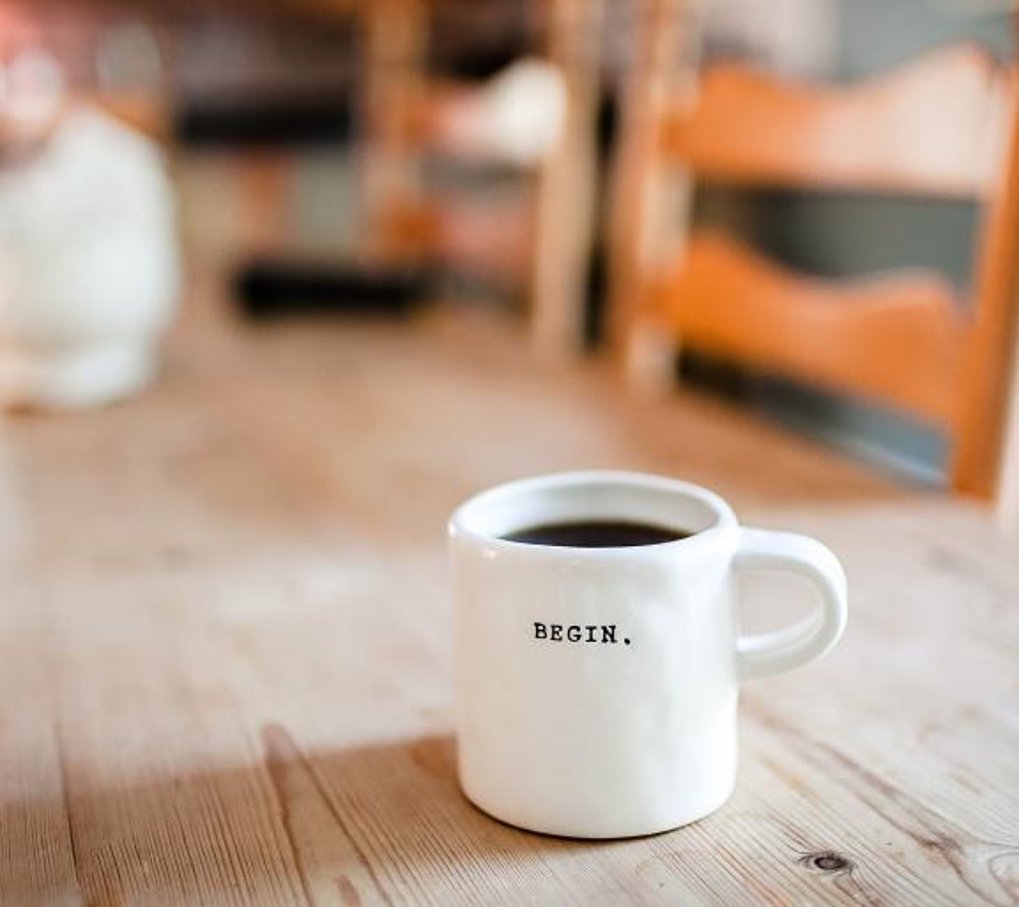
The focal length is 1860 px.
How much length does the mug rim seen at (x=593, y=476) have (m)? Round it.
It's about 0.09 m long.

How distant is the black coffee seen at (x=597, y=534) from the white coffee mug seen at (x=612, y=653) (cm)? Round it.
Looks like 5 cm.

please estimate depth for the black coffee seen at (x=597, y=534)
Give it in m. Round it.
Estimated at 0.58 m.

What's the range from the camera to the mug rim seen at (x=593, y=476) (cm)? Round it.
60 cm, roughly.

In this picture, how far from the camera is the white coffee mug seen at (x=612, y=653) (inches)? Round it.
Its depth is about 21 in.

